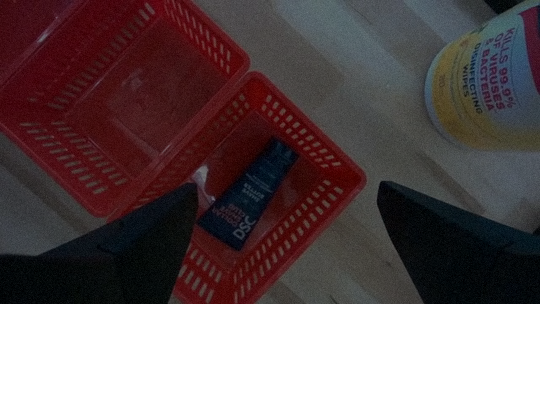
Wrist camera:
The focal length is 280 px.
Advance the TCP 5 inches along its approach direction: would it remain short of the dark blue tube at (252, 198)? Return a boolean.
false
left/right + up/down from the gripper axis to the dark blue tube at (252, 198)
1.0 inches to the left and 2.4 inches down to line up with the dark blue tube at (252, 198).
